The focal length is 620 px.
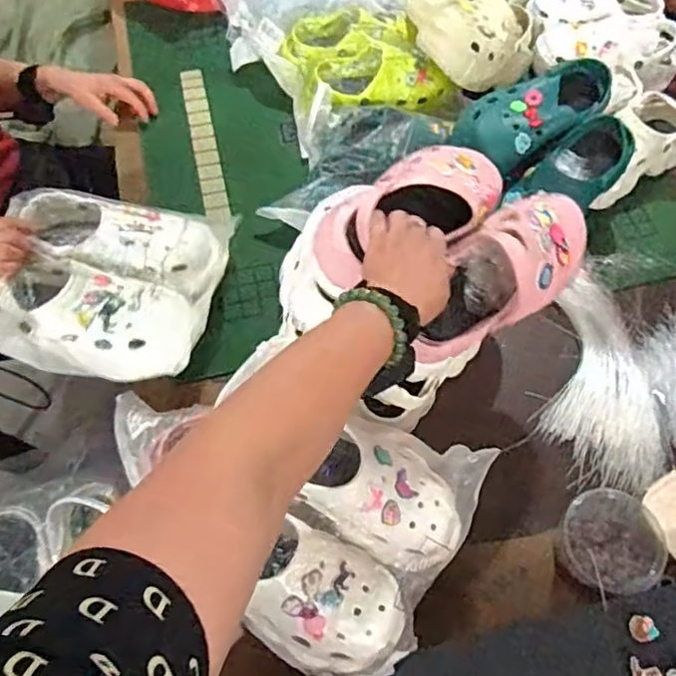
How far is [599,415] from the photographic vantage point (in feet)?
2.70

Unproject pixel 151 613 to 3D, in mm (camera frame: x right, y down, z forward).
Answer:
(-75, 110, 247)

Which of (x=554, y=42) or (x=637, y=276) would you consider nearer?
(x=637, y=276)

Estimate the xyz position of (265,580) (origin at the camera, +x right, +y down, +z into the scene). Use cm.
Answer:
(-6.6, 22.2, 56.3)

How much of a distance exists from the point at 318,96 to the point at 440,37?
8.07 inches

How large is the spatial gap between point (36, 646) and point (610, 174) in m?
0.91

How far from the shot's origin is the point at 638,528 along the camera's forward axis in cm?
71.0

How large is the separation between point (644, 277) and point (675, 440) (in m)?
0.24

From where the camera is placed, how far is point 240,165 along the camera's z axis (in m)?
1.01

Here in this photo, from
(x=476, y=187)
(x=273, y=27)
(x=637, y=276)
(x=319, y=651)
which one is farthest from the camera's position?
(x=273, y=27)

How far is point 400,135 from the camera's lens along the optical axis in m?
0.90

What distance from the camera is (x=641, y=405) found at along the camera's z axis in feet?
2.72

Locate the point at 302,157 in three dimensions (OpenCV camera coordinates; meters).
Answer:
(-0.059, -0.303, 1.030)

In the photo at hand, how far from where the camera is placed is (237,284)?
0.93 metres

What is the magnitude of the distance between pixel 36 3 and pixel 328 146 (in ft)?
4.08

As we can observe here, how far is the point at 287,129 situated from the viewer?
104.6 cm

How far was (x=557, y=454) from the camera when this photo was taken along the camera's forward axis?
2.685ft

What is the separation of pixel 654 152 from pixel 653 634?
27.98 inches

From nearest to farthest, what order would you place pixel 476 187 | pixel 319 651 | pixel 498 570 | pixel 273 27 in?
pixel 319 651 < pixel 476 187 < pixel 498 570 < pixel 273 27

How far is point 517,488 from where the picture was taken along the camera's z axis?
0.80m

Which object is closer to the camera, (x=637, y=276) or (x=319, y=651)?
(x=319, y=651)

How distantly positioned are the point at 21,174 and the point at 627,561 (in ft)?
3.43

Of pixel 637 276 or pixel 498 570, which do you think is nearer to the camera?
pixel 498 570
